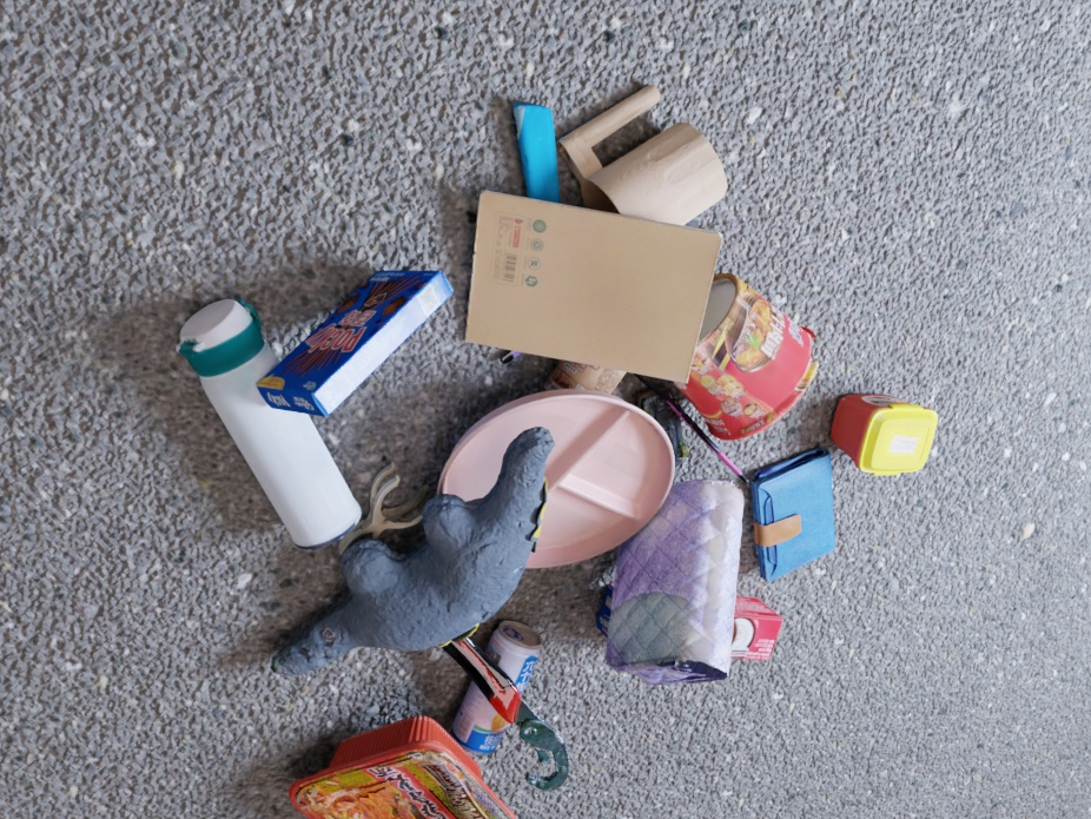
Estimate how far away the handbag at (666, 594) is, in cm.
107.0
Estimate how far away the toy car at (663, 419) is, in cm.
109.0
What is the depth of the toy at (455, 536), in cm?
99.6
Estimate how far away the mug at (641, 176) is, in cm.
95.8
